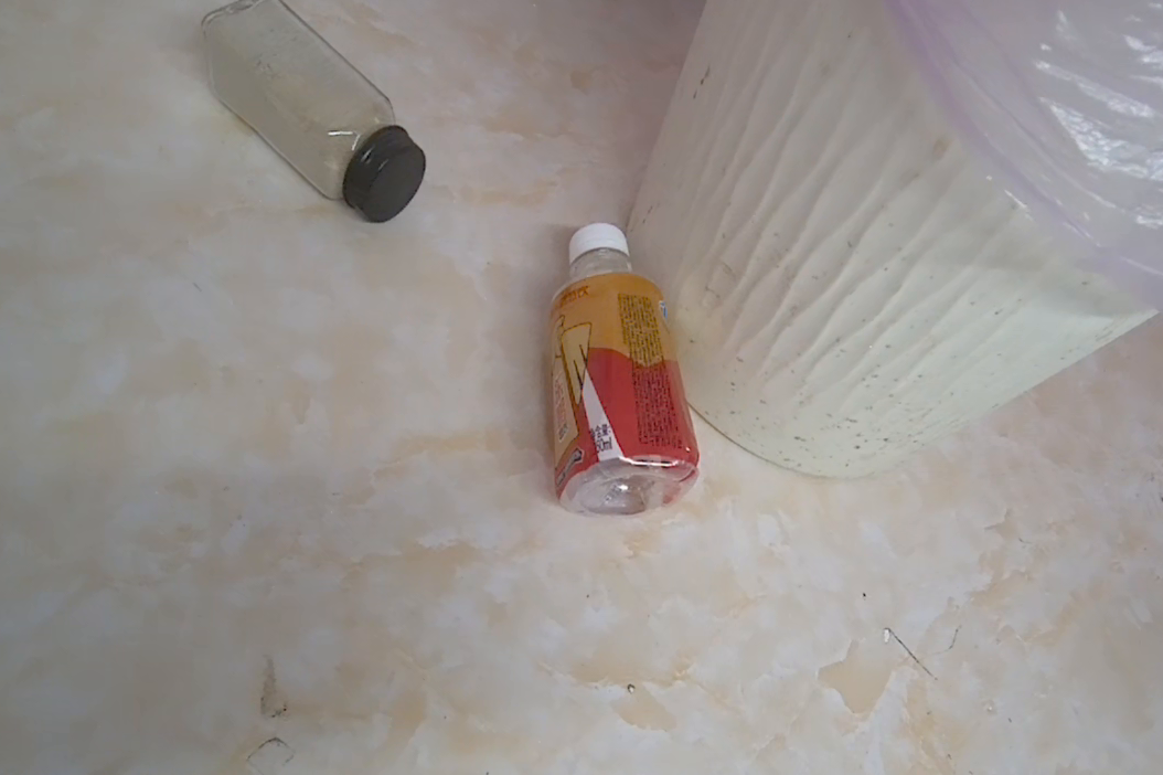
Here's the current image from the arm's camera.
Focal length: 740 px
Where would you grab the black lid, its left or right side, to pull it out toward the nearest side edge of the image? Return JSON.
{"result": "left"}
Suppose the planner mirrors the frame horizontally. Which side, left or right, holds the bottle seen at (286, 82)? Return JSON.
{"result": "right"}
